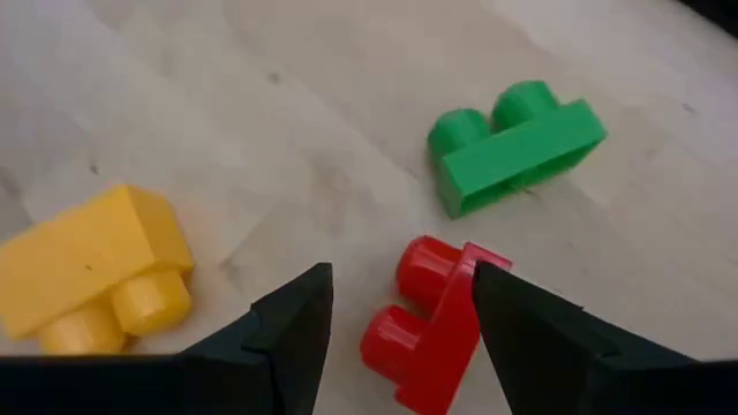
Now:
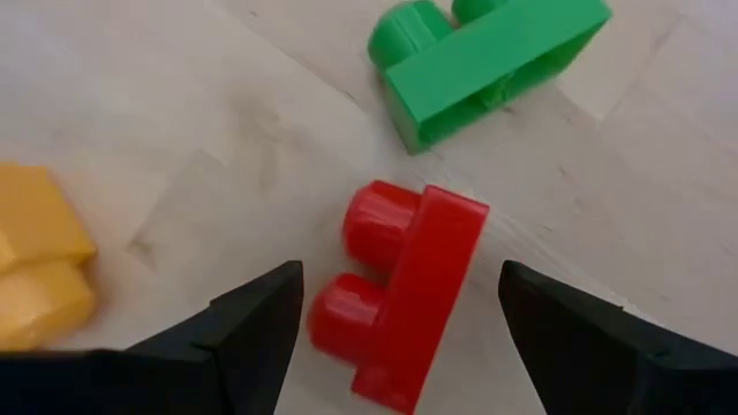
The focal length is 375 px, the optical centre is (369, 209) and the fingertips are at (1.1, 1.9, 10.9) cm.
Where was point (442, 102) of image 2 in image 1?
[482, 182]
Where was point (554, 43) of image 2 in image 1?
[568, 150]
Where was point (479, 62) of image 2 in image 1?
[511, 158]
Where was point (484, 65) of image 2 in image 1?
[516, 160]
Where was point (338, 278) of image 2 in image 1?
[389, 309]
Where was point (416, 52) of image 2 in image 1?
[465, 146]
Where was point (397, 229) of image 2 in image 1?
[440, 275]
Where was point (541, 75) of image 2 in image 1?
[557, 170]
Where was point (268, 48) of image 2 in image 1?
[349, 131]
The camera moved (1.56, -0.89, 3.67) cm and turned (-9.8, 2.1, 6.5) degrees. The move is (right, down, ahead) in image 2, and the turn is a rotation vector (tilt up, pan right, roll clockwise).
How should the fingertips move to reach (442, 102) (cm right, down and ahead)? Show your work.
In image 1: (482, 182)
Lens distortion: small
Corrected for the turn = (482, 182) rotated by (9.8, -2.1, -6.5) degrees = (463, 105)
Parallax in x = 463 - 442 = 21 px
Pixels from centre = 463 - 369 = 94 px
Depth = (focal length * move right - pixels from centre * move ahead) / parallax = (375 * 1.56 - 94 * 3.67) / 21 = (585 - 344.98) / 21 = 240.02 / 21 = 11.4 cm
Right of the camera = (x - centre x) * depth / focal length = (442 - 369) * 11.4 / 375 = 2.2 cm
Down from the camera = (y - centre y) * depth / focal length = (102 - 209) * 11.4 / 375 = -3.3 cm
From the fingertips = (right, down, depth) - fingertips = (2.2, -3.3, 11.4) - (1.1, 1.9, 10.9) = (1.1, -5.2, 0.5) cm
Would the fingertips close on that exact spot? no
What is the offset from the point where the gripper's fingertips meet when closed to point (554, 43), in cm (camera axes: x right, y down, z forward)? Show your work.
In image 1: (568, 150)
Lens distortion: small, but the point shifts too little to triangulate reliably
Depth: about 10.6 cm
Right of the camera = (x - centre x) * depth / focal length = (554 - 369) * 10.6 / 375 = 5.2 cm
Down from the camera = (y - centre y) * depth / focal length = (43 - 209) * 10.6 / 375 = -4.7 cm
From the fingertips = (right, down, depth) - fingertips = (5.2, -4.7, 10.6) - (1.1, 1.9, 10.9) = (4.1, -6.6, -0.3) cm
Would the fingertips close on that exact spot? no
